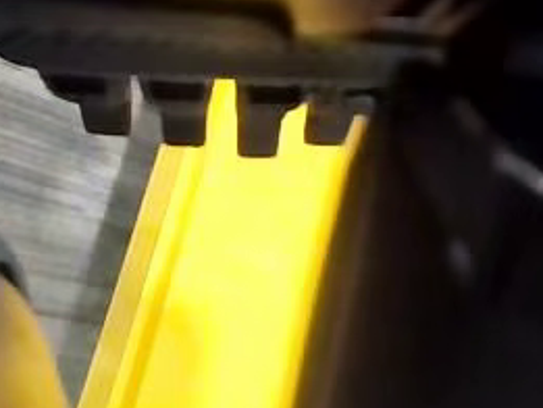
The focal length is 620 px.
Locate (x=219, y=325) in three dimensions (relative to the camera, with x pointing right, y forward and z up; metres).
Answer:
(-0.040, 0.474, -0.093)

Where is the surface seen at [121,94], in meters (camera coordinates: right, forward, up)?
(-0.025, 0.100, 0.018)

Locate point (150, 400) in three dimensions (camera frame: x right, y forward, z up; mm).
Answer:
(-87, 444, -141)

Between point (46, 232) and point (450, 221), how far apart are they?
1.974ft

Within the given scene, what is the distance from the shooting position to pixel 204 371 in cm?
46.9

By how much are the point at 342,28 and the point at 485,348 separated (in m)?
0.031

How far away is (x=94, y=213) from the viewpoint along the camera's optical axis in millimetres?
630

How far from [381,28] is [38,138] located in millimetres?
582

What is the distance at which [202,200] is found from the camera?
45.6cm

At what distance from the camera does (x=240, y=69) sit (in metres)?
0.070

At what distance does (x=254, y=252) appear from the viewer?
0.487 m

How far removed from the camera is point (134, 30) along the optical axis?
0.197ft

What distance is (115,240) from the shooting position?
0.646 m

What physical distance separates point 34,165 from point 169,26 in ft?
1.885

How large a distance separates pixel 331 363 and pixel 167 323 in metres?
0.402

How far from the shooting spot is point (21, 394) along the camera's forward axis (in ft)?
0.322

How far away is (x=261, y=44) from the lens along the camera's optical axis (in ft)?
0.208
